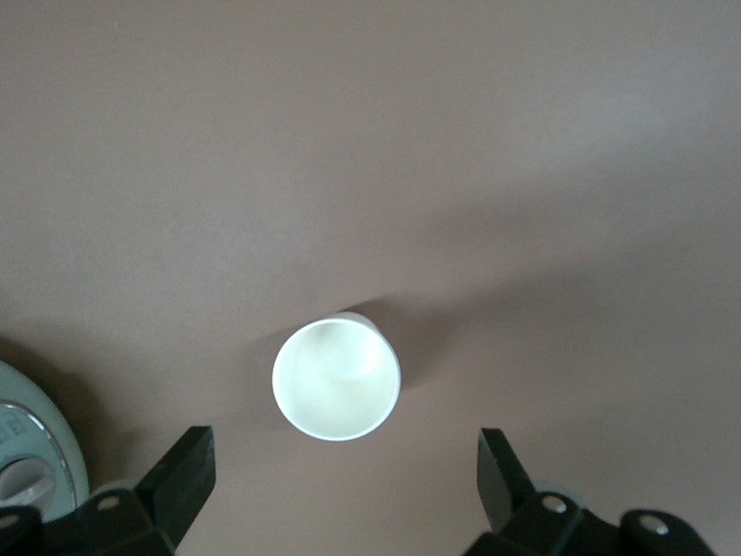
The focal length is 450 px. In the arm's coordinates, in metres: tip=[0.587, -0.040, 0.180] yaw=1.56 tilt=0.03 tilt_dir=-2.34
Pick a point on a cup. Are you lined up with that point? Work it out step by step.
Cup: pixel (336, 370)
Spot straight below the gripper: (366, 347)
Offset right in the image ≈ -0.024 m
Offset up in the image ≈ -0.018 m
Image right, in the arm's axes = (cos(yaw), sin(yaw)) = (cos(1.56), sin(1.56)) = (0.011, 1.000)
Image up, in the arm's axes = (-sin(yaw), cos(yaw)) = (-1.000, 0.011)
Move = offset right × image right + offset up × image up = -0.024 × (0.011, 1.000) + (-0.018) × (-1.000, 0.011) = (0.018, -0.024) m
Goal = tip + move = (0.587, -0.040) + (0.018, -0.024) = (0.605, -0.064) m
Length of the move = √(0.018² + (-0.024)²) = 0.030 m
Lined up (within 0.02 m)? 0.030 ≥ 0.02, so no
